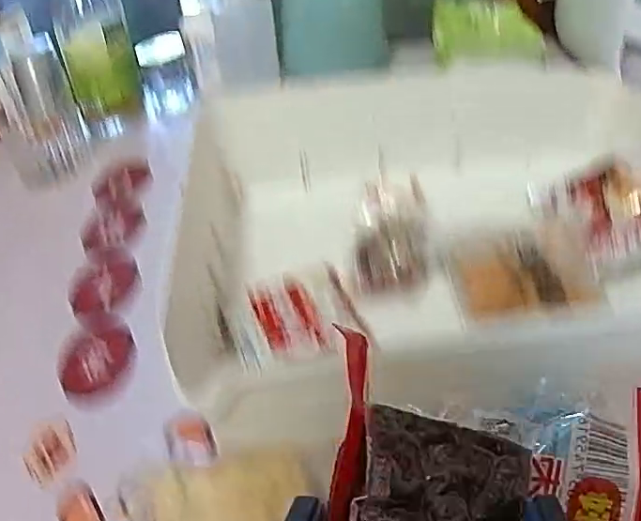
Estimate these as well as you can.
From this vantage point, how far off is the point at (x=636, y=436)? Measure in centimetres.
11

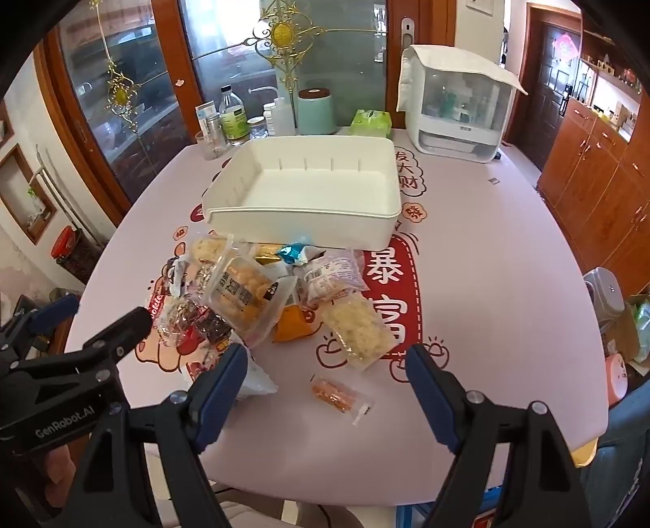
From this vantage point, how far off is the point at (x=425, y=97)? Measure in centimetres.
43

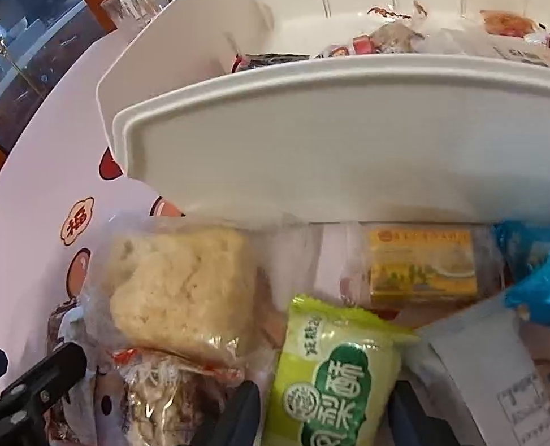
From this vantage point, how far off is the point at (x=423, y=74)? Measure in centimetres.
7

